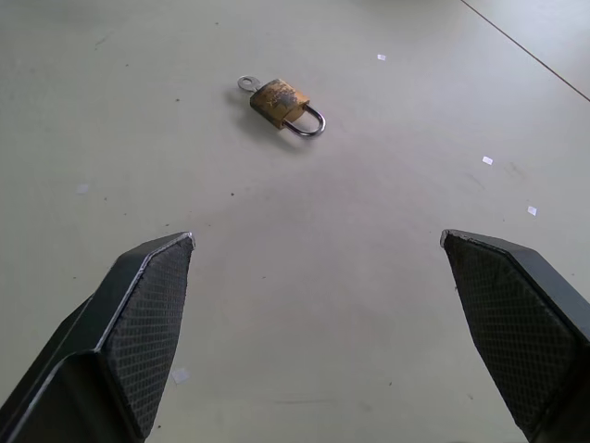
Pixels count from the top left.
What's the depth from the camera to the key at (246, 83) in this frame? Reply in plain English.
21.3 cm, roughly.

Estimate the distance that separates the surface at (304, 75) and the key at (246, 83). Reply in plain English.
They're about 3.6 cm apart.

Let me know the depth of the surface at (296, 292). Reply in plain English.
It's about 15.0 cm away.

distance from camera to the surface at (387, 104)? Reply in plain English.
It's 21.7 cm away.

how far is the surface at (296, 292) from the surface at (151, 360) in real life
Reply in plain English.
It comes to 8.5 cm.

